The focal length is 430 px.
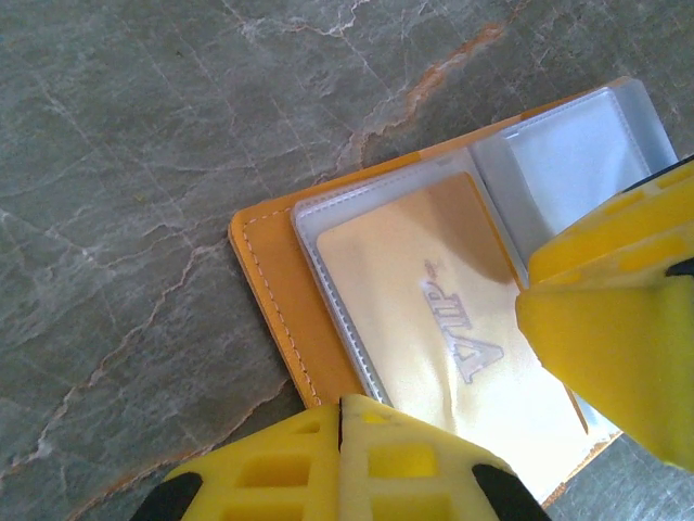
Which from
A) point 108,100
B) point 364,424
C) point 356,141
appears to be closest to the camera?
point 364,424

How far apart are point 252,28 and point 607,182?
0.410 ft

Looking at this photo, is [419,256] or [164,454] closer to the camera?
[164,454]

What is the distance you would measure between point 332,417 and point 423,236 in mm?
54

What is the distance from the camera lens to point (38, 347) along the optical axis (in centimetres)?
8.5

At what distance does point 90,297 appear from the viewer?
9.0cm

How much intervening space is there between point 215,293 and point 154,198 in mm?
26

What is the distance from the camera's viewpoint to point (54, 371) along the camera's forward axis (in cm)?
8.6

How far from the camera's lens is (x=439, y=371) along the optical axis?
0.107 m

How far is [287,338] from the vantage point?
0.330 ft

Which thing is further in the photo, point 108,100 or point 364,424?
point 108,100

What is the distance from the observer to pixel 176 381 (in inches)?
3.67

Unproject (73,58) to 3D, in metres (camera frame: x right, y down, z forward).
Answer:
(-0.061, -0.047, 0.097)

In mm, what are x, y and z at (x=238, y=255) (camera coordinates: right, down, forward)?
(-24, -1, 101)

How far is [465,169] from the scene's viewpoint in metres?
0.125

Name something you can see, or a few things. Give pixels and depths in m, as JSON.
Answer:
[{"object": "bench", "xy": [131, 163], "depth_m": 0.097}, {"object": "card holder", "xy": [269, 287], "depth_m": 0.100}]

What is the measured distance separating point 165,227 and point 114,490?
56 millimetres

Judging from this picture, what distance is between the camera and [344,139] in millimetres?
118
